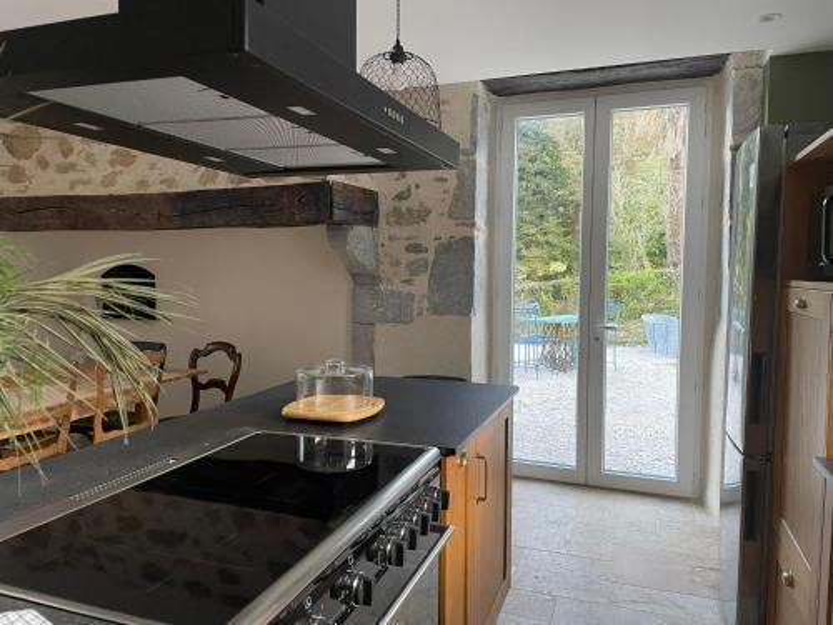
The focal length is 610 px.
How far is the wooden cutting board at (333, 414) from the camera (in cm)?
207.0
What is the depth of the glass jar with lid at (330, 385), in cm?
219.7
